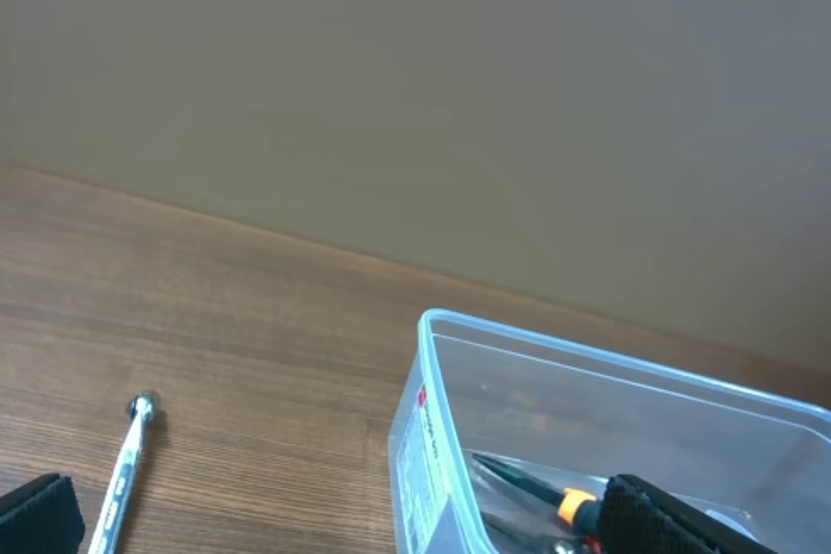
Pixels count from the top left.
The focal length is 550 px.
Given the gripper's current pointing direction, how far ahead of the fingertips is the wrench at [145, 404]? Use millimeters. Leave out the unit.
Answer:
186
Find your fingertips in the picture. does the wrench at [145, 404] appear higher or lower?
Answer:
higher
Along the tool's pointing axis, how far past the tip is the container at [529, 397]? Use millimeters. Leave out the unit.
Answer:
233
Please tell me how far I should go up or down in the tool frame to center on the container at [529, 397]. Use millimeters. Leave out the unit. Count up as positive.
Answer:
-144
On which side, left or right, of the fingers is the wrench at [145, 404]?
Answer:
left
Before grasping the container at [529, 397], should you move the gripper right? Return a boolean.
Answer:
true
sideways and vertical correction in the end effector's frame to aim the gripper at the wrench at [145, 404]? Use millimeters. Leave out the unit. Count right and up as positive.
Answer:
(-114, -115)
